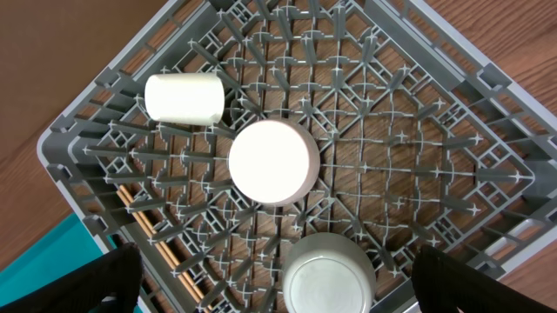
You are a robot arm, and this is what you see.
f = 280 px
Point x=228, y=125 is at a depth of 436 mm.
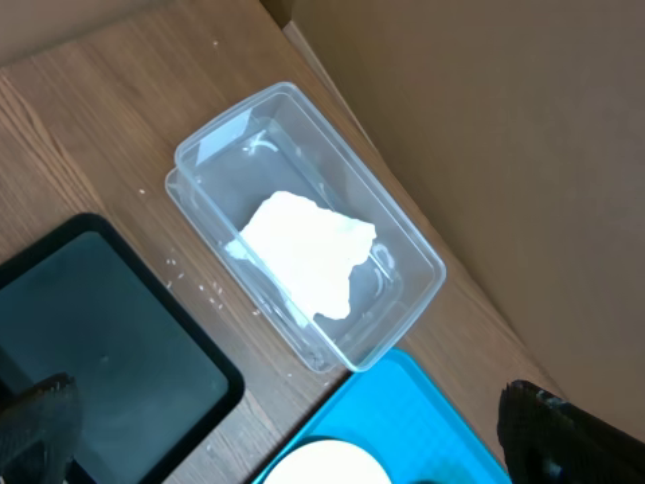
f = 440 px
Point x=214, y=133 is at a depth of 492 mm.
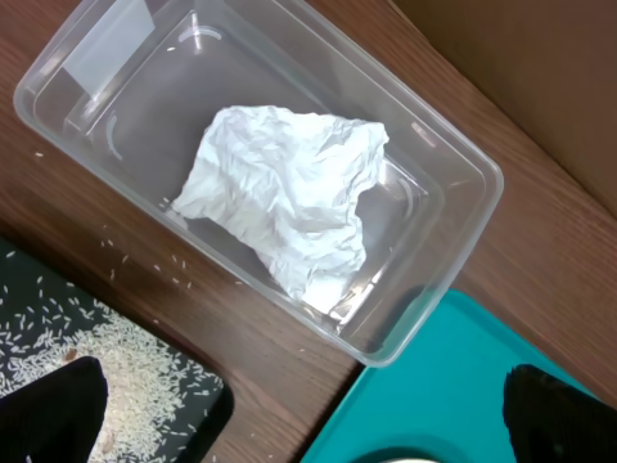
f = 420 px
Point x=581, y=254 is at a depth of 462 mm.
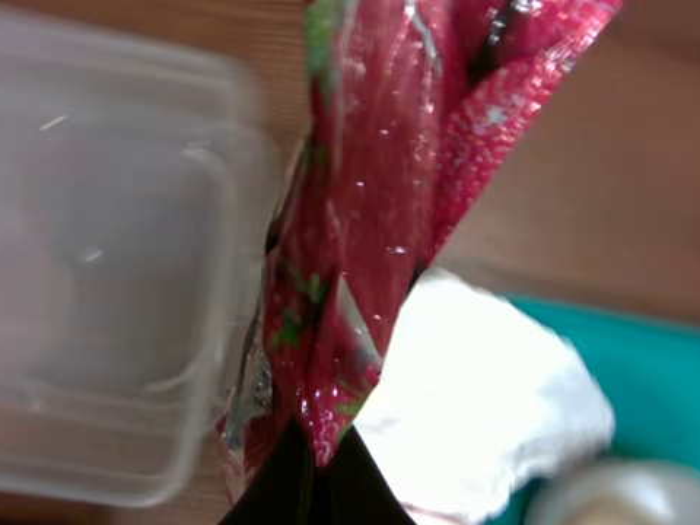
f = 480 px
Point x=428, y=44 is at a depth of 72 mm.
